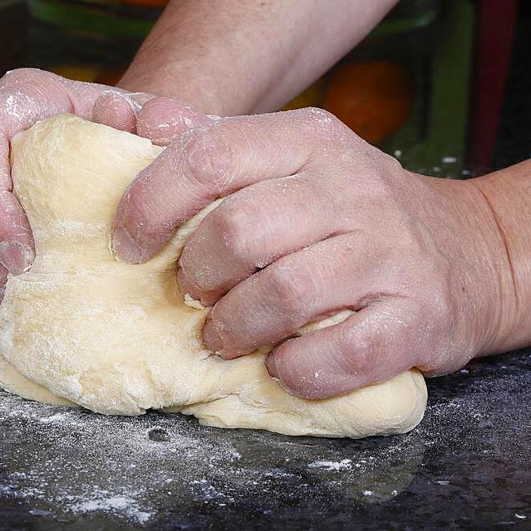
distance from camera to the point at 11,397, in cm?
Maybe 51.0 cm.
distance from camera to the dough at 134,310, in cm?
Maybe 50.2 cm.
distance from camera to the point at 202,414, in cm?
Maybe 49.4 cm.
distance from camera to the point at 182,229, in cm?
Maybe 48.5 cm.
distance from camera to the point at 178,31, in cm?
Maybe 67.4 cm.
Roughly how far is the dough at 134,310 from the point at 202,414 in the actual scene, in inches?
~1.7 in
